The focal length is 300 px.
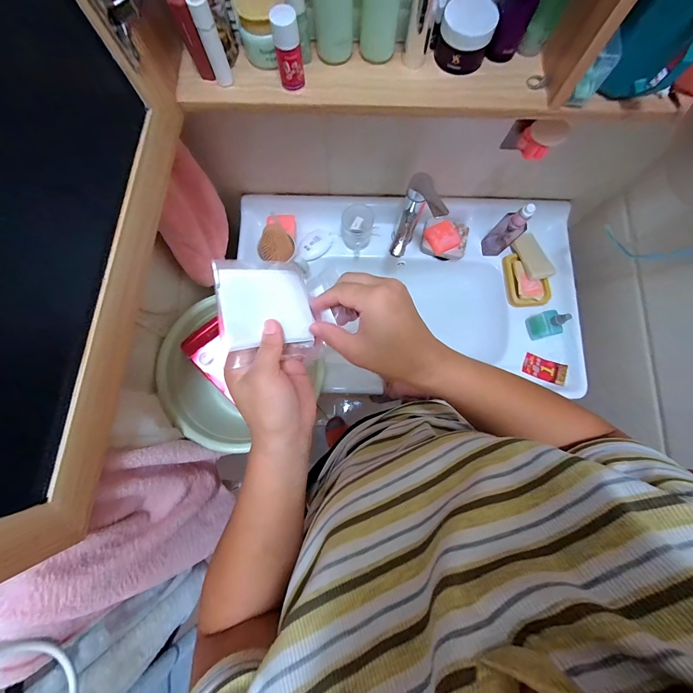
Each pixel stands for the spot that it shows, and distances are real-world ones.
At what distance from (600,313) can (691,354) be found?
0.179 m

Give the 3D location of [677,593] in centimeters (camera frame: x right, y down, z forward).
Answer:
(15.8, 11.8, 14.2)

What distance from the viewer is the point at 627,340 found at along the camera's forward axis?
0.640 metres

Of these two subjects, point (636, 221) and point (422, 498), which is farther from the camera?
point (636, 221)

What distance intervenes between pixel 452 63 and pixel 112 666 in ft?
2.761

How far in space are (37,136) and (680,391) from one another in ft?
3.193

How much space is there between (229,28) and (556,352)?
0.820 metres

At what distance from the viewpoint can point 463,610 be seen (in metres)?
0.158

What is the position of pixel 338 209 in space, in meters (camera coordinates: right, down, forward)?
(-0.021, -0.346, 0.750)

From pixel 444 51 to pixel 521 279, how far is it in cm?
48.1

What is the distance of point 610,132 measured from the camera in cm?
62.8

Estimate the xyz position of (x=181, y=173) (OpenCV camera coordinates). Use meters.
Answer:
(-0.269, -0.282, 0.485)

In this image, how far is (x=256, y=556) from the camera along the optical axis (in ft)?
0.887

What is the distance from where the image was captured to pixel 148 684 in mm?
422

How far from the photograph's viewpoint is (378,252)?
76.2 centimetres

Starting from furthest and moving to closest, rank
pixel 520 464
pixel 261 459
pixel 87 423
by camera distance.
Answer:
pixel 87 423 > pixel 261 459 > pixel 520 464

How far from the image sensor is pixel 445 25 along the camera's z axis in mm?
359

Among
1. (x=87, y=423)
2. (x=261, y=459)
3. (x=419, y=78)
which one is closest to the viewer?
(x=261, y=459)

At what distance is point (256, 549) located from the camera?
0.272 metres

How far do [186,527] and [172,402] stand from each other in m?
0.207

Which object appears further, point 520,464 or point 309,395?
point 309,395

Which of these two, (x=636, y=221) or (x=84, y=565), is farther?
(x=636, y=221)

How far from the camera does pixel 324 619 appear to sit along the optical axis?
18.2cm
